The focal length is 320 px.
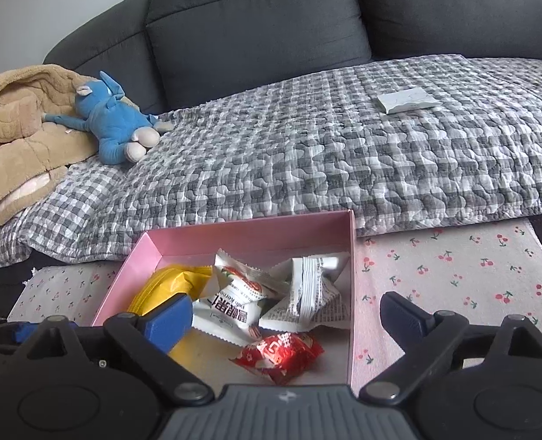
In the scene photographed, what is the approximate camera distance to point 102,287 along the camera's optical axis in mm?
407

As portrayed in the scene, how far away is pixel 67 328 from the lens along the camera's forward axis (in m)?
0.076

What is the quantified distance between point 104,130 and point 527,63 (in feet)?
3.373

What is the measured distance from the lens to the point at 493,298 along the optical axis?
232 millimetres

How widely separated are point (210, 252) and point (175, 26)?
2.264 ft

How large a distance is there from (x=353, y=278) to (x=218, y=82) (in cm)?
67.6

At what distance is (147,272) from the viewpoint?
1.229ft

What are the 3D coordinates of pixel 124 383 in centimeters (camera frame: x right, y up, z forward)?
(-3.0, -3.3, 5.6)

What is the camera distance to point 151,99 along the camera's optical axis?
832mm

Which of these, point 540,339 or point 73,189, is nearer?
point 540,339

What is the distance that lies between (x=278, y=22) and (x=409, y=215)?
619 millimetres

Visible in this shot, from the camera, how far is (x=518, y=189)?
28.1 centimetres

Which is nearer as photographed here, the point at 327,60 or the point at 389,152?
the point at 389,152

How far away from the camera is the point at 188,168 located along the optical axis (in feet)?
1.525

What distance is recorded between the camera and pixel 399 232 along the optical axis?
33.3 cm

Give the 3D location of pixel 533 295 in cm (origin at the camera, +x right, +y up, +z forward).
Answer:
(23.6, -6.9, 21.5)

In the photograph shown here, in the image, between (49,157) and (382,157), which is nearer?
(382,157)

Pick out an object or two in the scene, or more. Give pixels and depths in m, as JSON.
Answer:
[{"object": "sofa", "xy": [375, 143], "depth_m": 0.352}]
